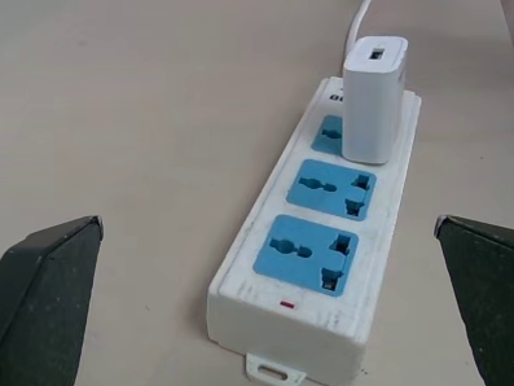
what's the real distance the power strip at (x=295, y=284) to the charger at (x=373, y=65)
1. 96 millimeters
2. 180 millimeters
Answer:
1.
Of the power strip at (x=295, y=284) and the charger at (x=373, y=65), which has the smaller depth?
1. the charger
2. the power strip
Answer:
2.
Jaw opening for the charger at (x=373, y=65)?
1. 13 millimeters
2. 24 millimeters
3. 7 millimeters
4. 4 millimeters
Answer:
2.
How much does the charger at (x=373, y=65) measure along its longest side?
1. 23 millimeters
2. 86 millimeters
3. 55 millimeters
4. 36 millimeters
Answer:
3.
